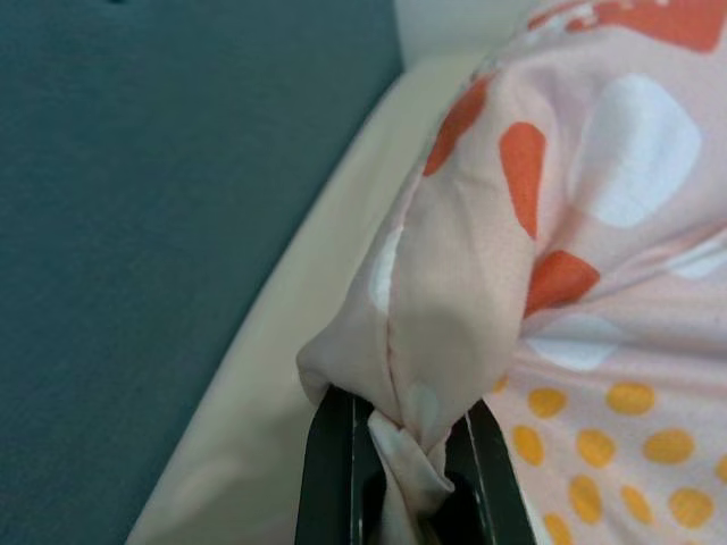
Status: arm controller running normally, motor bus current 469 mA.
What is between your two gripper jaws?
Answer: A fold of pale pink patterned fabric
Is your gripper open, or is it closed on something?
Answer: It is closed on a bunched-up piece of patterned fabric.
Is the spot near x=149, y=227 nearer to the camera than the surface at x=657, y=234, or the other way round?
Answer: the surface at x=657, y=234
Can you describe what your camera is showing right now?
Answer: Black gripper jaws at the bottom are pinching a gathered fold of pale pink fabric with orange-red, white and yellow shapes printed on it. The fabric fills the right side, with a smooth cream-coloured surface beside it. A plain dark teal area takes up the left.
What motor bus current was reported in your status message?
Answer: 469 mA
